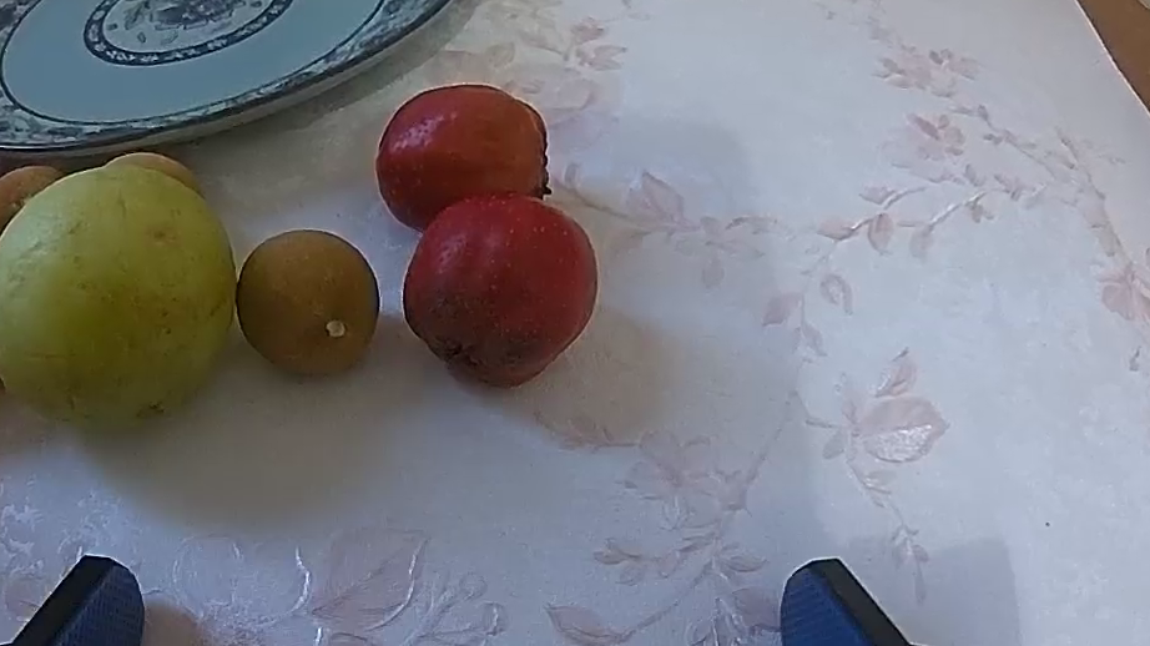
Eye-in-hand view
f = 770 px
If the big green fruit seen at (112, 271) and the brown round fruit seen at (307, 299) swapped places, which one would move rightward in the picture, the big green fruit seen at (112, 271) or the brown round fruit seen at (307, 299)?
A: the brown round fruit
B: the big green fruit
=> B
Which direction, right or left as seen in the image, should the big green fruit seen at (112, 271) be nudged to get it farther from the brown round fruit seen at (307, 299)?
A: right
B: left
=> B
Which half of the photo would a careless crop have to discard to lose the blue patterned plate seen at (182, 6), left or right?
A: left
B: right
=> A
